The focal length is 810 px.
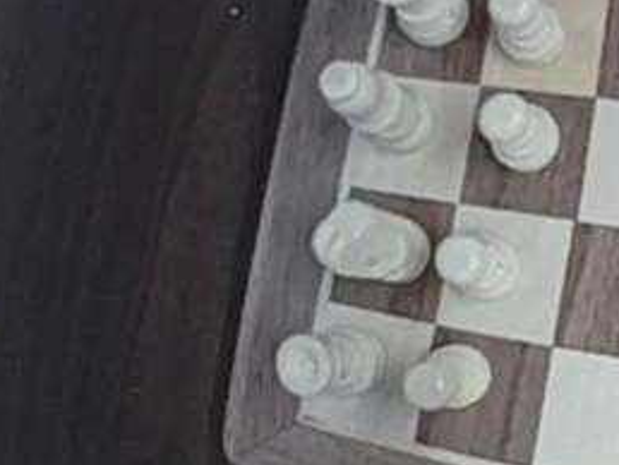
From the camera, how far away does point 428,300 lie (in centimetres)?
19.9

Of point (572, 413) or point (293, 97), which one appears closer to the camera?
point (572, 413)

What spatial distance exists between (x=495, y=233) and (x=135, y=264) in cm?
13.2

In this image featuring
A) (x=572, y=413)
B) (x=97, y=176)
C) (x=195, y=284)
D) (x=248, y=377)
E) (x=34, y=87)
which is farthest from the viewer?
(x=34, y=87)

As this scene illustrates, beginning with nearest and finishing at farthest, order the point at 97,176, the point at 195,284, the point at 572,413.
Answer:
the point at 572,413 → the point at 195,284 → the point at 97,176

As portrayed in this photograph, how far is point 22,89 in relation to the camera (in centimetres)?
30.8

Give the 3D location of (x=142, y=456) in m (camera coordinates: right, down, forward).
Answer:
(-0.058, 0.075, 0.265)

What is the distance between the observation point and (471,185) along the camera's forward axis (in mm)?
196

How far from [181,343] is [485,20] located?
5.52 inches

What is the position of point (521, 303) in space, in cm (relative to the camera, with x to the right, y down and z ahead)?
(5.0, 1.7, 18.8)

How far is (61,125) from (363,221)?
0.550ft

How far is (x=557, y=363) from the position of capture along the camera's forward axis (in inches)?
7.18

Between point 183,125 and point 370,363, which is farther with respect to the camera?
point 183,125

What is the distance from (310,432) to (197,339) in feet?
0.204

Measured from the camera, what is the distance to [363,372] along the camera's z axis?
0.196 metres

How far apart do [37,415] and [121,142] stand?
0.346ft

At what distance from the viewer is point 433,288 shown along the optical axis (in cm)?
19.9

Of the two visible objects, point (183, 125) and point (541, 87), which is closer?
point (541, 87)

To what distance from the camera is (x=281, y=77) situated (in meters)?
0.253

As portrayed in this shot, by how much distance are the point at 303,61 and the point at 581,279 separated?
0.097 m

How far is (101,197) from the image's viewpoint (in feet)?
0.925

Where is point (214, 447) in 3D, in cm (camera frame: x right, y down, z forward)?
(-3.2, 6.8, 25.3)

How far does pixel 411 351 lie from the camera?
0.200 meters
